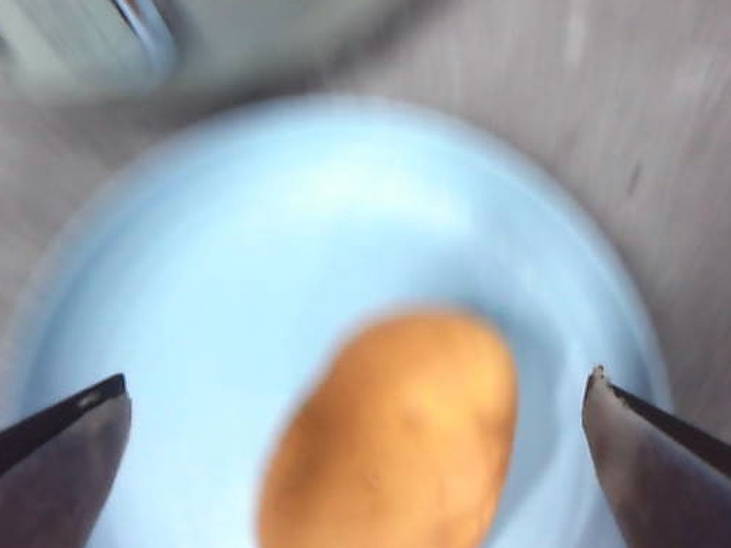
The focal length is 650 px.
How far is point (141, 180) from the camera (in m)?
0.218
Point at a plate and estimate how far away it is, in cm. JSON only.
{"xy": [288, 222], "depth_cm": 22.6}
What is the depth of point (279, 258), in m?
0.224
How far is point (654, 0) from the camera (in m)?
0.234
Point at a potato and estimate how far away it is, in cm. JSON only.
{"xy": [387, 469], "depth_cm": 14.8}
